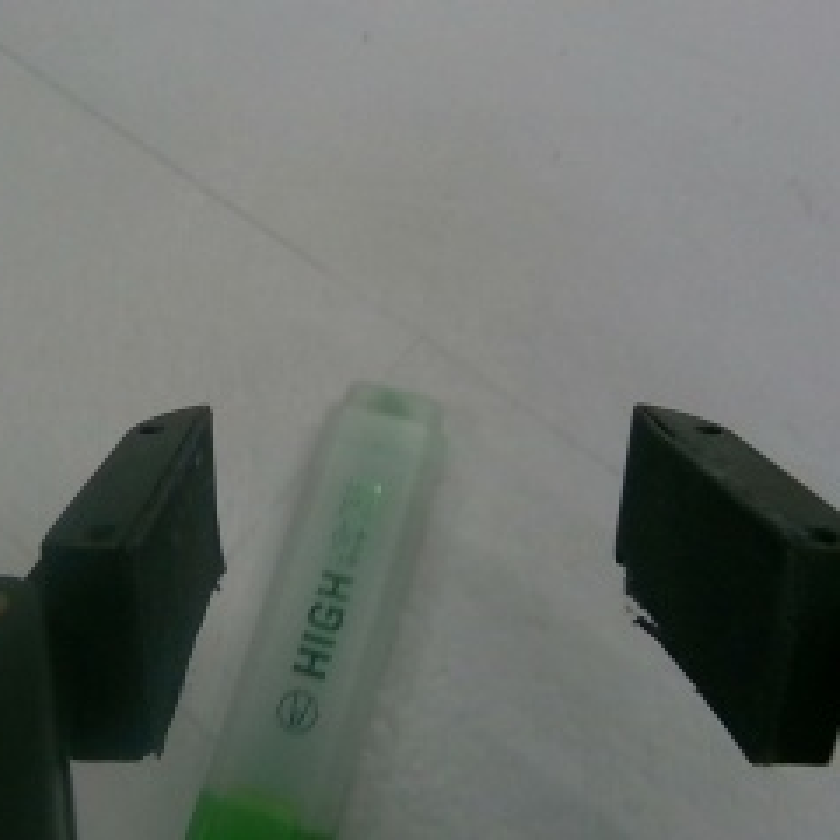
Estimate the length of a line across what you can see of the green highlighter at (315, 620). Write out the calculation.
True span ≈ 2.4 cm
Endpoints: (268, 604), (391, 646)
Span in pixels = sqrt((391 - 268)^2 + (646 - 604)^2) = 130 px
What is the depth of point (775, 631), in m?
0.071
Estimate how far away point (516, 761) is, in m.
0.140
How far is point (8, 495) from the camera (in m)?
0.165
